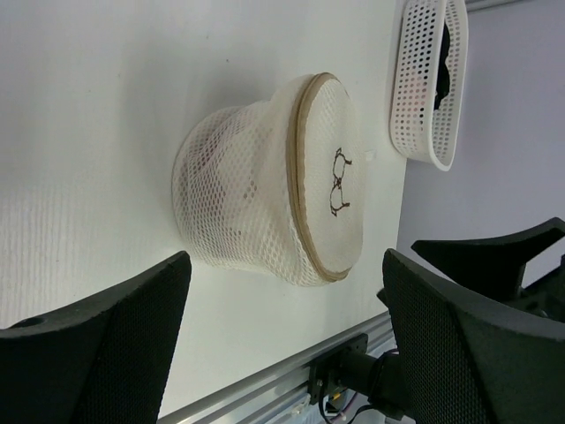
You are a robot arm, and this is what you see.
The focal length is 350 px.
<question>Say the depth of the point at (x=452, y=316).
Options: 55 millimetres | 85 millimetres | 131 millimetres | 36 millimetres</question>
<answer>85 millimetres</answer>
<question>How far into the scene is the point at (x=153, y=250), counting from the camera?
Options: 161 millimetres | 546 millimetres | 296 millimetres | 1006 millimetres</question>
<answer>296 millimetres</answer>
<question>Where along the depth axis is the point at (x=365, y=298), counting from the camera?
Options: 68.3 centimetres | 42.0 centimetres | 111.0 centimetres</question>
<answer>68.3 centimetres</answer>
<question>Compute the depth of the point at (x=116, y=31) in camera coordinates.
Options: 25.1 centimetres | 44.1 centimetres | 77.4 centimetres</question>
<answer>25.1 centimetres</answer>
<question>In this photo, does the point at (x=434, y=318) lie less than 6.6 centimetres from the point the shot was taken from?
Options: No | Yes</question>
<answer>No</answer>
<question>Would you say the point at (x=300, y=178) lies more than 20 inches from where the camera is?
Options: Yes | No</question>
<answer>No</answer>
